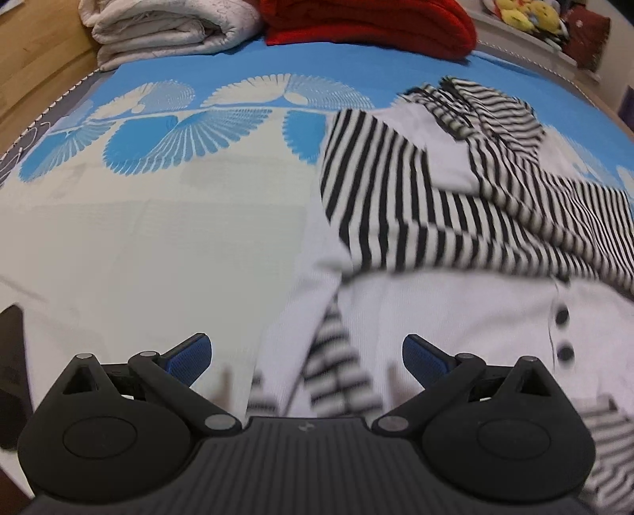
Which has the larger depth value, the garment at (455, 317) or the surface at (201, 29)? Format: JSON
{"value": "surface at (201, 29)"}
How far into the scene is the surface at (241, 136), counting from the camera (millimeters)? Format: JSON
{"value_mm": 354}
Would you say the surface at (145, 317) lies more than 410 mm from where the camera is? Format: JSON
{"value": false}
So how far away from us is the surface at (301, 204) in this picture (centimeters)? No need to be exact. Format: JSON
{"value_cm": 28}
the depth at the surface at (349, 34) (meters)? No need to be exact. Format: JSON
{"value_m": 0.58}
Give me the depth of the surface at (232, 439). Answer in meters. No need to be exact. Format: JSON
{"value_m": 0.05}
